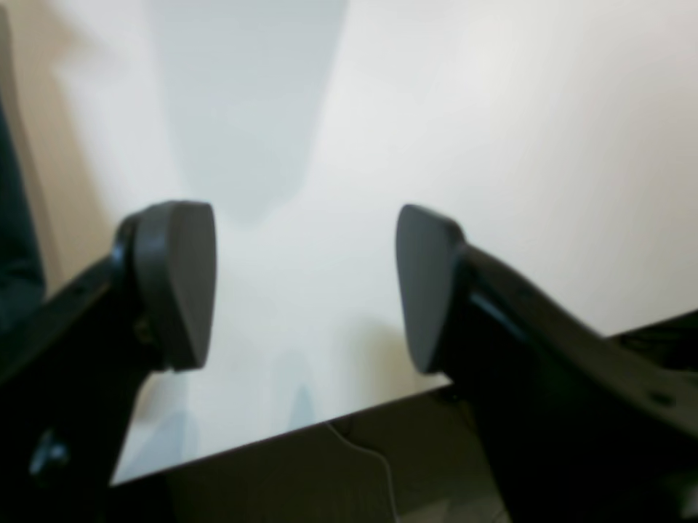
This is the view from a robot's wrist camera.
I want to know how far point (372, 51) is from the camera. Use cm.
22.4
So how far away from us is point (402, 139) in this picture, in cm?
22.3
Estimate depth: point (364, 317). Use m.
0.202
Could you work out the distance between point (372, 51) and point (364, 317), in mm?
147
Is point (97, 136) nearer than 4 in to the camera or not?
no
